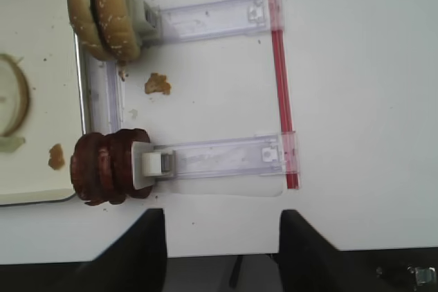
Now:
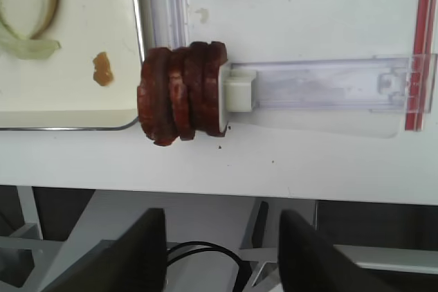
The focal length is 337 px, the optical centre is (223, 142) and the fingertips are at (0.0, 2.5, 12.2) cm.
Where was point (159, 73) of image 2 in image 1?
[91, 150]
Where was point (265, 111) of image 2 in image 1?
[183, 180]
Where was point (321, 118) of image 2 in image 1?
[225, 184]
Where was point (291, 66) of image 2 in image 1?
[199, 145]
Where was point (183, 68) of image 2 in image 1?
[109, 145]
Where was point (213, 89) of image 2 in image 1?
[129, 158]
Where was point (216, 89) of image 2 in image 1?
[130, 157]
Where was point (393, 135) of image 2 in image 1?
[279, 194]
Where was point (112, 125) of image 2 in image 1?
[58, 198]
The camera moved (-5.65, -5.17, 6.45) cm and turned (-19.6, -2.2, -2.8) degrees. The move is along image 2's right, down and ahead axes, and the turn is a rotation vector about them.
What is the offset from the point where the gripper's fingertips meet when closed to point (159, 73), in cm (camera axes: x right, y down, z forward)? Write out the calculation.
Match in image 1: (91, 150)
Lens distortion: small
Corrected for the turn = (91, 150) rotated by (19.6, 2.2, 2.8) degrees = (102, 25)
Disparity in x = 102 - 159 = -57 px
Pixels from centre = 102 - 223 = -121 px
Depth = (focal length * move right - pixels from centre * move ahead) / disparity = (337 * (-5.65) - (-121) * 6.45) / (-57) = (-1904.05 - (-780.45)) / (-57) = -1123.6 / (-57) = 19.7 cm
Right of the camera = (x - centre x) * depth / focal length = (159 - 223) * 19.7 / 337 = -3.7 cm
Down from the camera = (y - centre y) * depth / focal length = (73 - 142) * 19.7 / 337 = -4.0 cm
Offset = (right, down, depth) - fingertips = (-3.7, -4.0, 19.7) - (0.0, 2.5, 12.2) = (-3.7, -6.5, 7.5) cm
Between the fingers? no
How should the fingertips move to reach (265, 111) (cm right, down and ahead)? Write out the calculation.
Match in image 1: (183, 180)
Lens distortion: small
Corrected for the turn = (183, 180) rotated by (19.6, 2.2, 2.8) degrees = (197, 62)
Disparity in x = 197 - 265 = -68 px
Pixels from centre = 197 - 223 = -26 px
Depth = (focal length * move right - pixels from centre * move ahead) / disparity = (337 * (-5.65) - (-26) * 6.45) / (-68) = (-1904.05 - (-167.7)) / (-68) = -1736.35 / (-68) = 25.5 cm
Right of the camera = (x - centre x) * depth / focal length = (265 - 223) * 25.5 / 337 = 3.2 cm
Down from the camera = (y - centre y) * depth / focal length = (111 - 142) * 25.5 / 337 = -2.3 cm
Offset = (right, down, depth) - fingertips = (3.2, -2.3, 25.5) - (0.0, 2.5, 12.2) = (3.2, -4.8, 13.3) cm
Between the fingers? no
